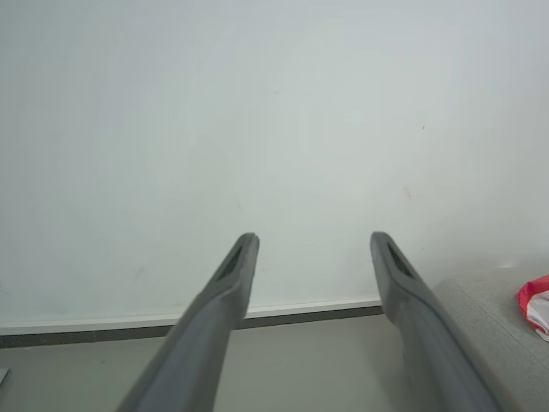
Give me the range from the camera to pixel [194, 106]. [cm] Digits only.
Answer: 52.0
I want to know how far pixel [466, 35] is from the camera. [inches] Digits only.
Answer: 21.6
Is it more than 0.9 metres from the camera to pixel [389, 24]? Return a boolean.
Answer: False
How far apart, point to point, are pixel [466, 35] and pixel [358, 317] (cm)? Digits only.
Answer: 79.6
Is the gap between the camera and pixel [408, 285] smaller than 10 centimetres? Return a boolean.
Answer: True
